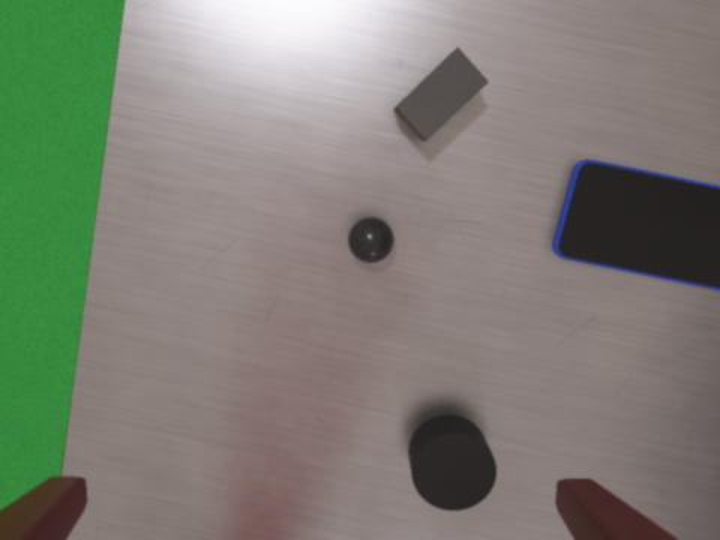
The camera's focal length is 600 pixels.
camera range to the block at [441, 95] (centimetres) ... 36.9
the cap at [452, 462] camera depth (centimetres) ... 41.5
viewer distance to the phone at [666, 227] (centimetres) ... 40.7
the ball at [371, 239] range from camera (centimetres) ... 38.5
camera range to pixel [80, 117] (centimetres) ... 117.0
